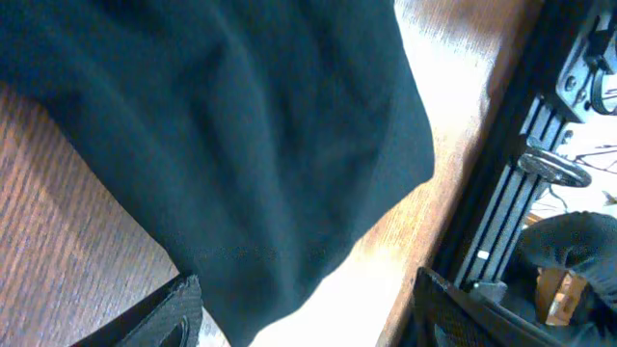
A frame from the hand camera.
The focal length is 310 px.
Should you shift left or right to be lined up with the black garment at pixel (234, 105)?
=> Left
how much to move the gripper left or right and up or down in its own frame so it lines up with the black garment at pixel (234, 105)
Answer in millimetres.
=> 25 mm left, 46 mm up
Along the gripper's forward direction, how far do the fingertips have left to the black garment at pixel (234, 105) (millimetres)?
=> 38 mm
